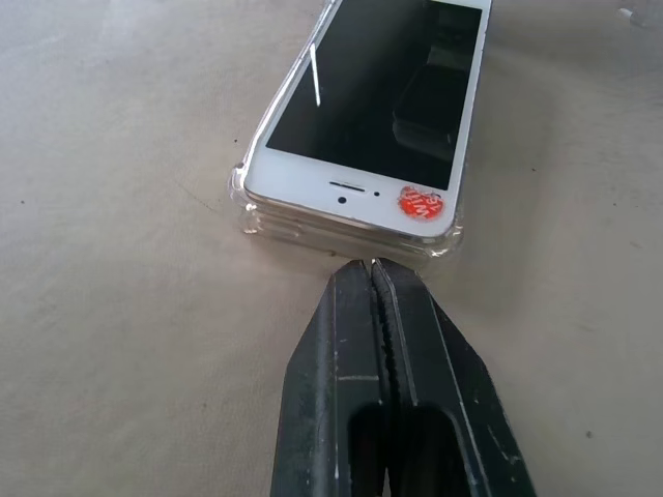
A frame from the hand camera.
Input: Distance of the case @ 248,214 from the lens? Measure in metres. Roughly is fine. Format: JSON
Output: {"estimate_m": 0.10}
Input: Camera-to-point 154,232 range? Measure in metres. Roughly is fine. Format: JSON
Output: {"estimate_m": 0.11}
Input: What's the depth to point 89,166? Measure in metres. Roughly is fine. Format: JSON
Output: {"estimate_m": 0.12}
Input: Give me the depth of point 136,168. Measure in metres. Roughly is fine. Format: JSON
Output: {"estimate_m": 0.12}
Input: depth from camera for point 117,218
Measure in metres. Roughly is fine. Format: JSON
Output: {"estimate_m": 0.11}
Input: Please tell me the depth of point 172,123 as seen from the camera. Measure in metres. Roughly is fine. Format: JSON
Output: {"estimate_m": 0.13}
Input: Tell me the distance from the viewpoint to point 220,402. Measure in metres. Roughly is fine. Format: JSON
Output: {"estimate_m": 0.09}
